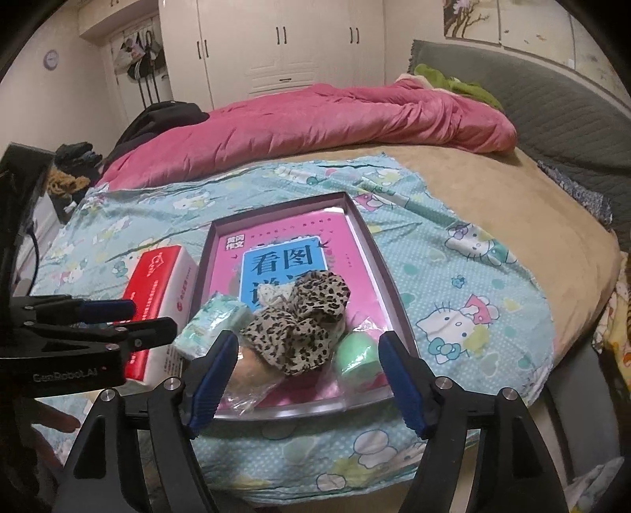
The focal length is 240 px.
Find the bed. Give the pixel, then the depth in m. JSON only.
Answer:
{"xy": [512, 205], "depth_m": 0.425}

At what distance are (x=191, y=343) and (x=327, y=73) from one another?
2.879 metres

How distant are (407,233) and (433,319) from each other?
0.495ft

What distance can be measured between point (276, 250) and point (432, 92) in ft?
4.350

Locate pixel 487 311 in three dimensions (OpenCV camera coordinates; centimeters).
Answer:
(22.5, 5.3, 24.7)

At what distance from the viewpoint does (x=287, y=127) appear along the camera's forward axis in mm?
573

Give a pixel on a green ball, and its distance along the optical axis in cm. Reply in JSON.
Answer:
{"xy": [355, 355], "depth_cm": 18.3}

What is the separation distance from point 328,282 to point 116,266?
41.8 cm

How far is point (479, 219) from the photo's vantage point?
1.269ft

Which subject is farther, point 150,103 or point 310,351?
point 150,103

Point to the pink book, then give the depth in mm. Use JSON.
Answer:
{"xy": [275, 245], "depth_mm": 352}

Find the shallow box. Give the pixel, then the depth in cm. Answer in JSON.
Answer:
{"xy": [394, 292], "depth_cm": 23.4}

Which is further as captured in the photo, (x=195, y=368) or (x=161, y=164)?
(x=161, y=164)

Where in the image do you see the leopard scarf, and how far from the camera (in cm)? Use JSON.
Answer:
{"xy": [299, 327], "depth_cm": 19.2}

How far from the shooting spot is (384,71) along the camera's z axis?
81.39 inches

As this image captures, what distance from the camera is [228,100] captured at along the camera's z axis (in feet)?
6.513

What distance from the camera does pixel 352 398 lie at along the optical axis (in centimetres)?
18.1

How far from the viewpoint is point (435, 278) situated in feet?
0.987

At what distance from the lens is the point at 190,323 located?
217mm

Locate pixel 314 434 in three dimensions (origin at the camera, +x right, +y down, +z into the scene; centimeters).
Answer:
(0.3, 14.5, 18.1)

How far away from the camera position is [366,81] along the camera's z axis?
215.1 centimetres

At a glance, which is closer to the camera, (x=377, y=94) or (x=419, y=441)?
(x=419, y=441)
